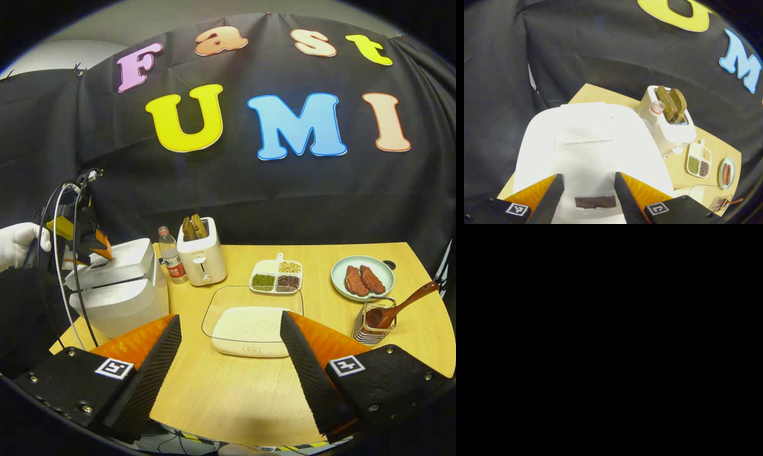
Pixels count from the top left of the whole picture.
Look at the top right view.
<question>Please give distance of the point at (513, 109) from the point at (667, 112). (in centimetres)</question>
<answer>approximately 76.5 cm</answer>
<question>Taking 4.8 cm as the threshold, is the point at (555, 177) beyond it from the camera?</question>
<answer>yep</answer>
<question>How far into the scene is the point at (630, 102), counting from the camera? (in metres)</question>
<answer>approximately 0.621 m</answer>
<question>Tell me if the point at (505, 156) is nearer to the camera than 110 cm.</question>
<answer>yep</answer>
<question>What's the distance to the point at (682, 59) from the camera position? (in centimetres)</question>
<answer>approximately 42.5 cm</answer>
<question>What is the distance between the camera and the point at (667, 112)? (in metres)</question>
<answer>approximately 0.339 m</answer>
